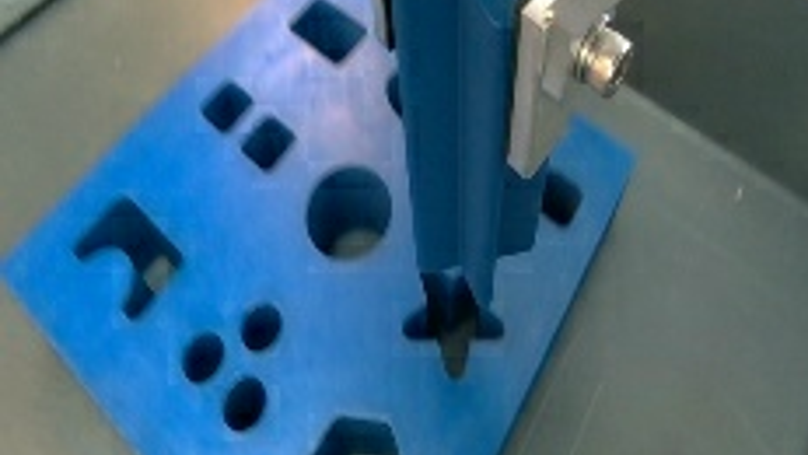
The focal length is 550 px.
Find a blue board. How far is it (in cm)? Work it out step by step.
Pixel: (236, 285)
Edges: (159, 107), (503, 440)
Apparent size = √((503 - 159)² + (440 - 107)²) = 479 px
Physical size ≈ 22.3 cm
Depth = focal length · physical size / apparent size = 550 · 22.3 / 479 = 25.6 cm
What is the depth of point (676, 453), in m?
0.272
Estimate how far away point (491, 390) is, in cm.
23.6
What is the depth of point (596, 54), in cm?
9.9
